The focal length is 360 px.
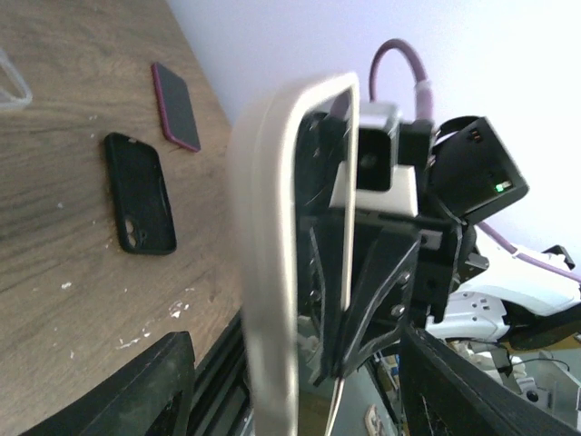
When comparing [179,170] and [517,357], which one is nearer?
[179,170]

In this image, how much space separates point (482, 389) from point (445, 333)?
1.464ft

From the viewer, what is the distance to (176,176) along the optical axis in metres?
0.51

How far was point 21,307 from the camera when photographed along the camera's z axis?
0.28 m

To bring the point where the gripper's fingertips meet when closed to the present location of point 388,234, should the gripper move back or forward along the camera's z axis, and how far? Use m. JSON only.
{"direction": "forward", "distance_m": 0.091}

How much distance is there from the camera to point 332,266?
0.14 meters

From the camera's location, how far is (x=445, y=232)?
0.20 meters

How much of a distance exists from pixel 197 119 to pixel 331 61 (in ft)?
0.93

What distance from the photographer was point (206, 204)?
21.65 inches

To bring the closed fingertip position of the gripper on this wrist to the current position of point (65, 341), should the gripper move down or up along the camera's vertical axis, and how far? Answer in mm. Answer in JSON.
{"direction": "down", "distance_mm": 67}

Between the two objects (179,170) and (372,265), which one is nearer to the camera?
(372,265)

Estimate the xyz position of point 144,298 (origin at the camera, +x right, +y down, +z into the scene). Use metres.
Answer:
(-0.162, 0.084, 0.384)

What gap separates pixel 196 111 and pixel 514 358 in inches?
34.89

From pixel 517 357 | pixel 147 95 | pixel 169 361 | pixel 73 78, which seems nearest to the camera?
pixel 169 361

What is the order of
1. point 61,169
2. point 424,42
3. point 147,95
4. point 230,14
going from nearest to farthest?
point 61,169, point 147,95, point 424,42, point 230,14

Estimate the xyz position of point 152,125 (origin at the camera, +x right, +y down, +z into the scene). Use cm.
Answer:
(-20.3, -13.6, 50.4)

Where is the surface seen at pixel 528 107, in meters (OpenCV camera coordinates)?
(0.415, -0.201, 0.622)

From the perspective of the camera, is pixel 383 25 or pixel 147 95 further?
pixel 383 25

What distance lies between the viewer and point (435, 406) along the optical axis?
0.241 ft

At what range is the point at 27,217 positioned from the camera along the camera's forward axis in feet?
1.01

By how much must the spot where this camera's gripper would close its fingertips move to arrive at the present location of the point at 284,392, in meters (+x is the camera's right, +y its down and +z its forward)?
(-0.003, 0.014, 0.005)

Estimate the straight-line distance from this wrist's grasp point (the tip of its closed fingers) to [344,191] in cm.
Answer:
6.3

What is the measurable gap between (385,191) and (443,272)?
6.1 centimetres

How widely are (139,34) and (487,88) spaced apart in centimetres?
60.0

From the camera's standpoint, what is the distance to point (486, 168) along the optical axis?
23.0 cm

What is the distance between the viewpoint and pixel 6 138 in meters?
0.32

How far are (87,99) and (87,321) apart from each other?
0.854 feet
